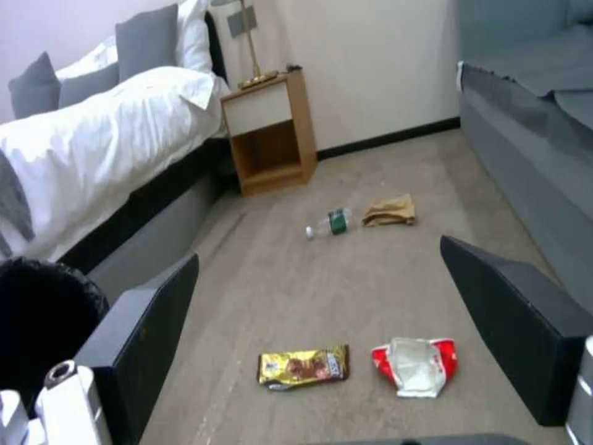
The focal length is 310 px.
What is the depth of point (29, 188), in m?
0.750
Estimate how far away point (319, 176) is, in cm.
169.3
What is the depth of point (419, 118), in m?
1.714
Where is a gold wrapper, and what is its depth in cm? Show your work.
Location: (303, 367)
Edge pixels: (257, 373), (348, 363)
Size in pixels = sqrt((348 - 257)^2 + (373 - 363)^2) = 92 px
True size: about 20.5 cm
Depth = focal length * true size / size in pixels = 310 * 20.5 / 92 = 69.1 cm
